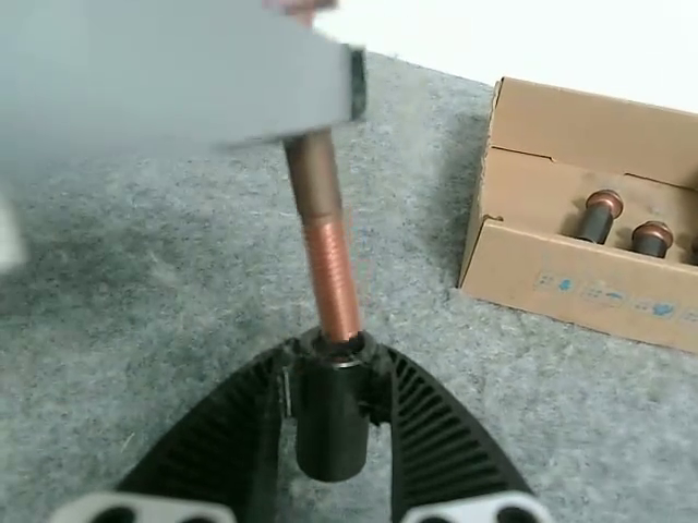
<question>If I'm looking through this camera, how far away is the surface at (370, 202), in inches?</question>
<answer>Roughly 12 in from the viewpoint.</answer>
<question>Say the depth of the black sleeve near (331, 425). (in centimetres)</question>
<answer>The black sleeve near (331, 425) sits about 12 cm away.</answer>
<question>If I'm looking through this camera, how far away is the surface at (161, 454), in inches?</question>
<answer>The camera is 3 in from the surface at (161, 454).</answer>
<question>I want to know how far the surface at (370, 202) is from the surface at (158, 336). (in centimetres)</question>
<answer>They're about 14 cm apart.</answer>
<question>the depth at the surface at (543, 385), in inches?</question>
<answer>The surface at (543, 385) sits about 9 in away.</answer>
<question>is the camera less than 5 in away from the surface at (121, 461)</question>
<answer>No</answer>
